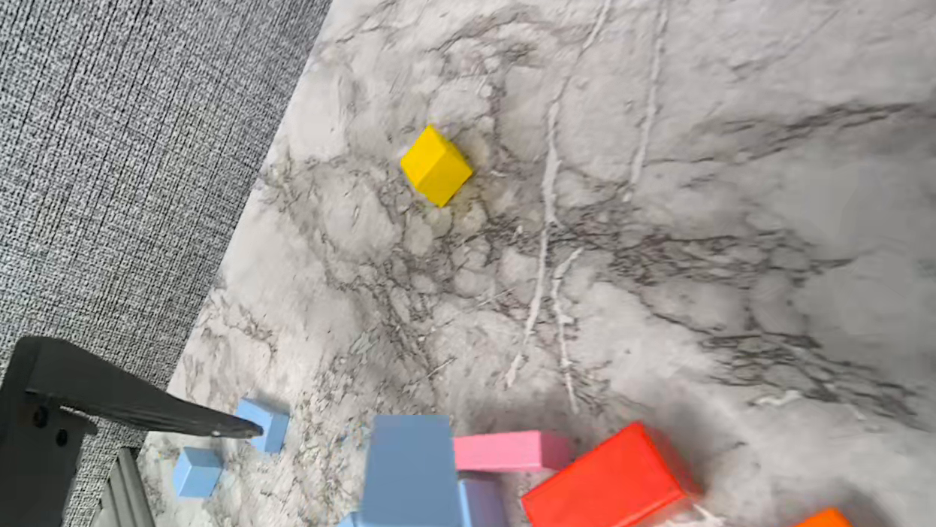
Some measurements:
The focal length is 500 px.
Query: If y grows downward from the top of the photo, does the blue cube at x=197, y=469 have a bigger y than the yellow cube at x=437, y=168?
Result: yes
Query: If you sort the blue cube at x=197, y=469 and the yellow cube at x=437, y=168 by negative x ascending, which is at index 0, the yellow cube at x=437, y=168 or the blue cube at x=197, y=469?
Result: the yellow cube
Query: If you index the photo as a matrix with rows counted from the top, does the yellow cube at x=437, y=168 sit in an earlier row than the blue cube at x=197, y=469?
Result: yes
Query: Would the blue brick at x=482, y=510 take up more of the picture if it were relocated to the blue cube at x=197, y=469's position?
Result: no
Query: Suppose a radar at the camera lens pinged once. Would the echo off the blue cube at x=197, y=469 arrive before the echo off the blue brick at x=482, y=510?
Result: no
Query: If this photo were flipped top-to-bottom, which side of the blue cube at x=197, y=469 would the blue brick at x=482, y=510 be on: right or left?
Result: right
